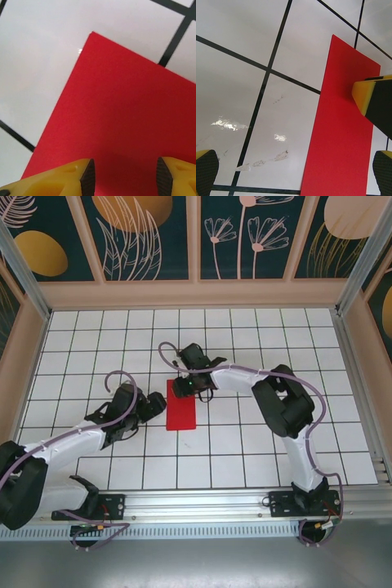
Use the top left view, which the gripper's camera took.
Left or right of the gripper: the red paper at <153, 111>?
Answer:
right
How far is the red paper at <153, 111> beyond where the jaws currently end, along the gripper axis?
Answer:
about 14mm
